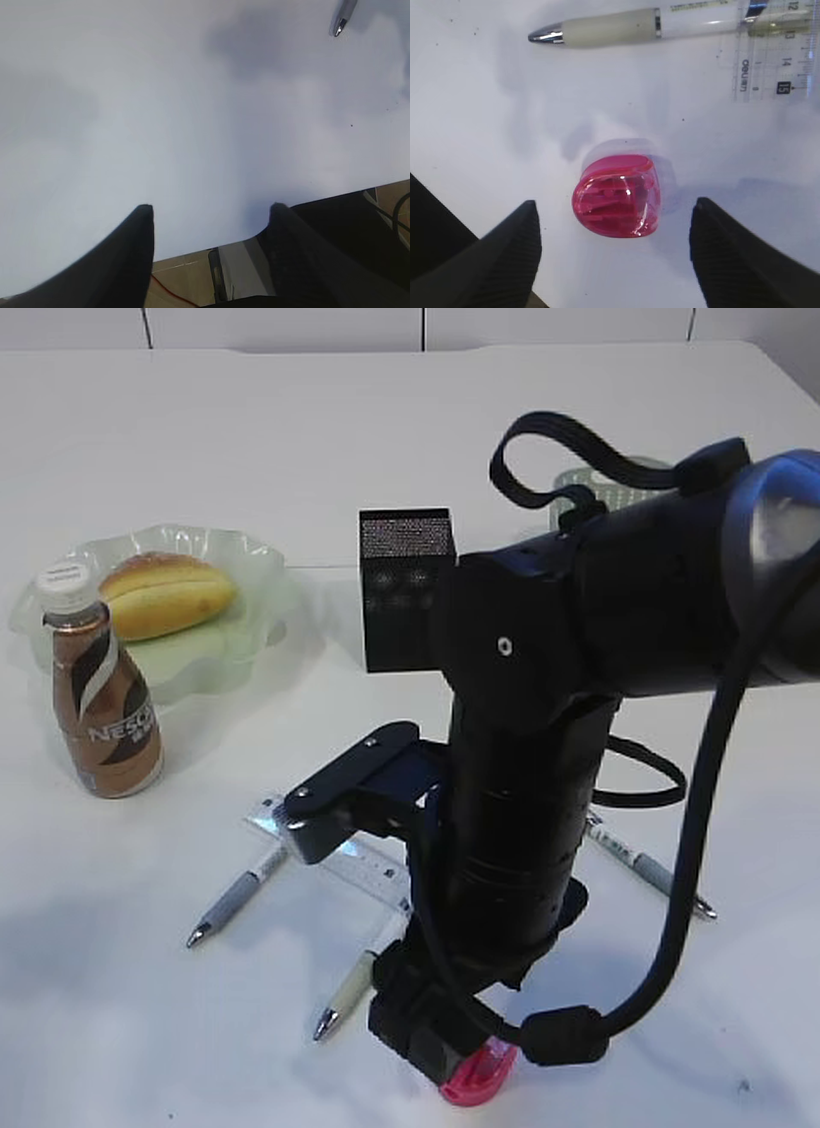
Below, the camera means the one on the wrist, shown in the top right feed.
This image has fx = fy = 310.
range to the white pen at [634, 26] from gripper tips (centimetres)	7.2
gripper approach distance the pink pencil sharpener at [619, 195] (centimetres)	2.0
